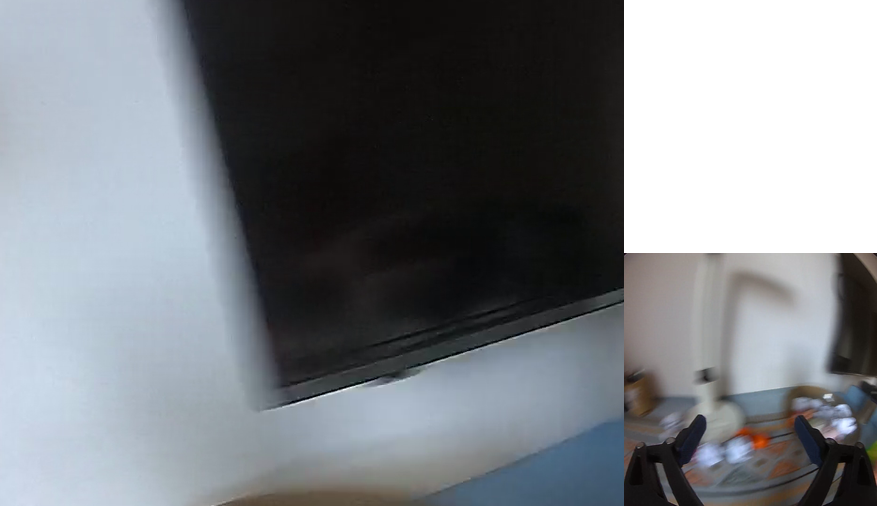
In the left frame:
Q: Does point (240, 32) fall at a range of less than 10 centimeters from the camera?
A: No.
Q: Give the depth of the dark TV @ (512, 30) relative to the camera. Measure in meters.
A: 0.278
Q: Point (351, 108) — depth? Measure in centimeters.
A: 25.8
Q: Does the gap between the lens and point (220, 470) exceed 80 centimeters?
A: No.
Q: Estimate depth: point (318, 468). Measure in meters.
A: 0.389
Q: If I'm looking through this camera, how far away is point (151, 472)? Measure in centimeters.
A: 35.6
